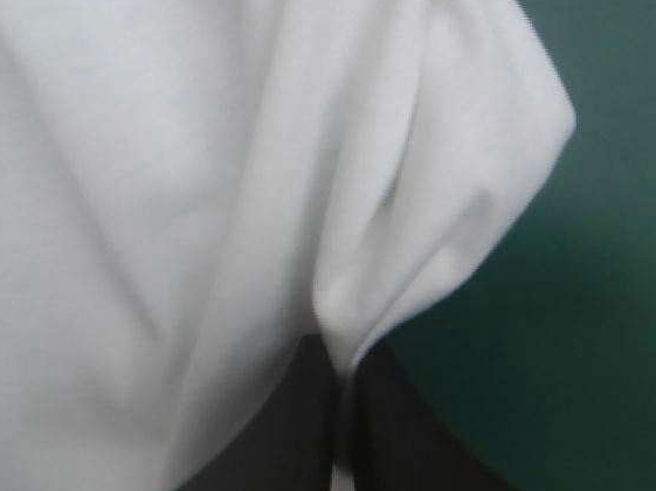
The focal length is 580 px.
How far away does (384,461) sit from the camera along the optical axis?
0.077m

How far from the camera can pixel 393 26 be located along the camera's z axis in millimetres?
95

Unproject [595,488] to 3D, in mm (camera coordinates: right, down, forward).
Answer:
(60, 55, 132)

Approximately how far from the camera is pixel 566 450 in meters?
0.129

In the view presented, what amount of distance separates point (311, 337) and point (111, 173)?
5.0cm

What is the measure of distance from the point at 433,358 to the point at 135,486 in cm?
7.4

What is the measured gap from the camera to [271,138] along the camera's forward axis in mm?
102

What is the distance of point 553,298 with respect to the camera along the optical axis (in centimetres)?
11.6

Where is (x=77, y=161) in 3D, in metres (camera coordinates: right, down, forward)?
(-0.045, -0.015, 0.106)

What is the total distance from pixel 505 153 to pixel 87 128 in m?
0.074

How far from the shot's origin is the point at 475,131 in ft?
0.322

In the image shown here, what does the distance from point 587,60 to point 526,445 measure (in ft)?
0.270

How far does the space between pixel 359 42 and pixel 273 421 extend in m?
0.062

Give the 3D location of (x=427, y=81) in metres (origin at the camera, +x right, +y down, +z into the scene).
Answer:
(0.017, -0.028, 0.098)

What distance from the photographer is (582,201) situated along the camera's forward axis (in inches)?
4.26

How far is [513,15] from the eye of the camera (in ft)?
0.316

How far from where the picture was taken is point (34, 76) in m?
0.101

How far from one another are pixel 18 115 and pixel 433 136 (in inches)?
2.95
